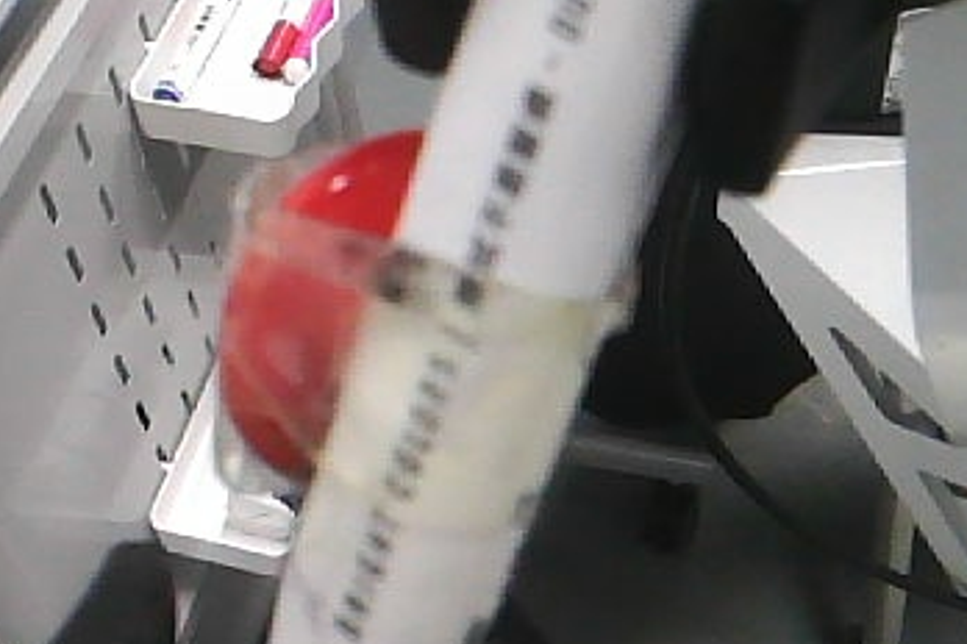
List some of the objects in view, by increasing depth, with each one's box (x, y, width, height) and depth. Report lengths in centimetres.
red ball: [220, 130, 202, 350]; 10.0 cm
white plastic tray: [150, 383, 145, 192]; 75.9 cm

